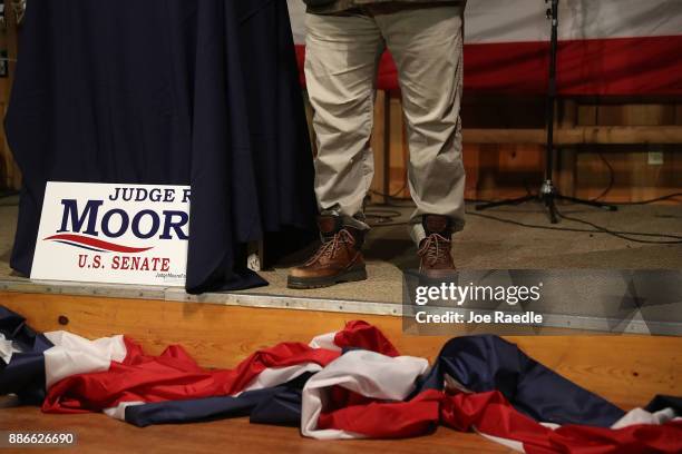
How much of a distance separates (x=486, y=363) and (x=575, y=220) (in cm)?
145

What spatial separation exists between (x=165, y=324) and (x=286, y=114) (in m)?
0.61

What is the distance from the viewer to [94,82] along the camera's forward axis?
2182mm

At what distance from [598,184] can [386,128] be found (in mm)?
903

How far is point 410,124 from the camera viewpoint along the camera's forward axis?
209 cm

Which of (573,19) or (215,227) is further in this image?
(573,19)

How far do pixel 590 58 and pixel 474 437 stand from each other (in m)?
2.13

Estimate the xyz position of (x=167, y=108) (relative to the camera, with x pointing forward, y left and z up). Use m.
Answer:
(2.13, 0.41, 0.28)

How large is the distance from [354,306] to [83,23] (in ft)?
3.16

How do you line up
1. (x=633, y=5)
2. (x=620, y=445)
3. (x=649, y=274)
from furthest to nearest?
(x=633, y=5)
(x=649, y=274)
(x=620, y=445)

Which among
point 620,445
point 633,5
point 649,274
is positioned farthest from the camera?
point 633,5

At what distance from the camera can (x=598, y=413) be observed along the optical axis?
1.68 metres

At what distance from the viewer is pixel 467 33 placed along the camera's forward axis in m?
3.50

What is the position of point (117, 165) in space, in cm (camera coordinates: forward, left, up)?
(218, 54, 15)

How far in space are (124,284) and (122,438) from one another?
0.50 meters

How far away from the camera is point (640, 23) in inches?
131

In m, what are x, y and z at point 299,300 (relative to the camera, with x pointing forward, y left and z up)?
(1.94, 0.09, -0.16)

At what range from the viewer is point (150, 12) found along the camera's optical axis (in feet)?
6.95

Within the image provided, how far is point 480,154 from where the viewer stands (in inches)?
148

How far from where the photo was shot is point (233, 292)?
6.61ft

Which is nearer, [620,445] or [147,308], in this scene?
[620,445]

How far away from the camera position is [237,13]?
2121 millimetres

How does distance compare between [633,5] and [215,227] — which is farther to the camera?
[633,5]
